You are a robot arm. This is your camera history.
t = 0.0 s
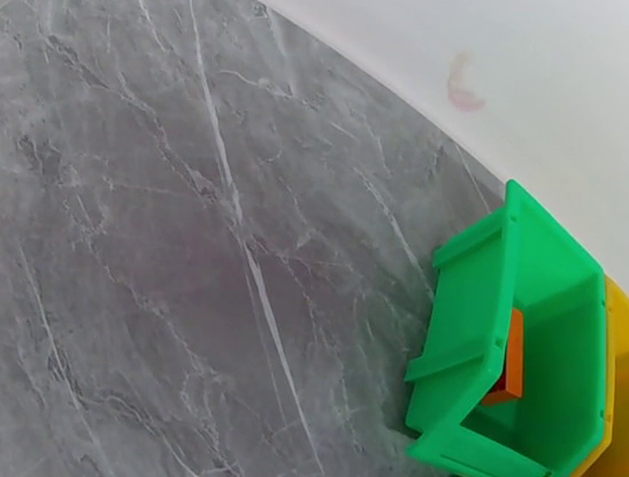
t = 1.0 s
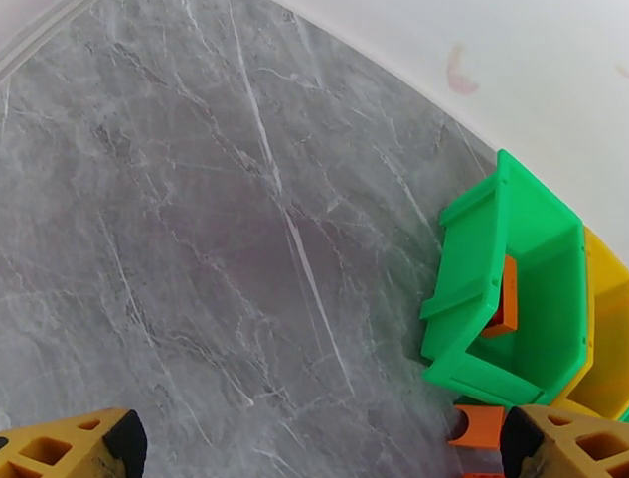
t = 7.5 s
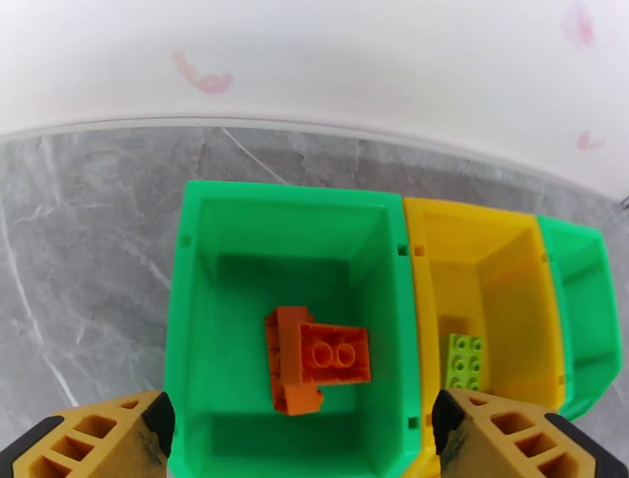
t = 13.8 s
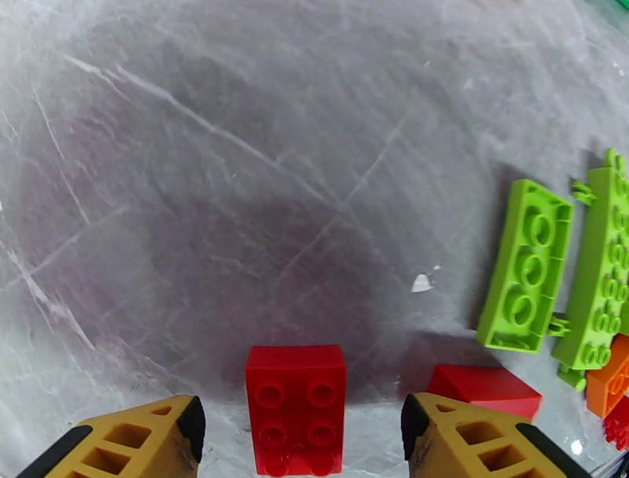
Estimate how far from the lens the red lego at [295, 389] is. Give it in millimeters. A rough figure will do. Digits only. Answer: 96
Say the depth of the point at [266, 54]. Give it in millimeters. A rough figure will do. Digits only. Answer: 105
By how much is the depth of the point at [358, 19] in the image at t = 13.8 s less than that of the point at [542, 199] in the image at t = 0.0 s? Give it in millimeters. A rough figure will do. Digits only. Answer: 369
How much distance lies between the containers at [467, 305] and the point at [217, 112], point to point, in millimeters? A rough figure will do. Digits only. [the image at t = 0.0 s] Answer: 201
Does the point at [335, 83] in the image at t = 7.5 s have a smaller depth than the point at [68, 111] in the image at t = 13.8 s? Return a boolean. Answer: false
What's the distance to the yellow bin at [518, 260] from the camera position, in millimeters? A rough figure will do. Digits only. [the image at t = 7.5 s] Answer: 209
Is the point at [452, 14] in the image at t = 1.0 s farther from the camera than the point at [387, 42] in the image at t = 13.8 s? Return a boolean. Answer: true
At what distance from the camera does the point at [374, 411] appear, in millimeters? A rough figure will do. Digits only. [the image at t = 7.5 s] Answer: 172
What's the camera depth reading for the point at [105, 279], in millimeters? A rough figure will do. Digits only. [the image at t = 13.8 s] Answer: 112
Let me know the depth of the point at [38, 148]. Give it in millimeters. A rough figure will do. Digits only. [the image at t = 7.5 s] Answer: 239
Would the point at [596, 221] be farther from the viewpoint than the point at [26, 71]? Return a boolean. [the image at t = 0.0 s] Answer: true
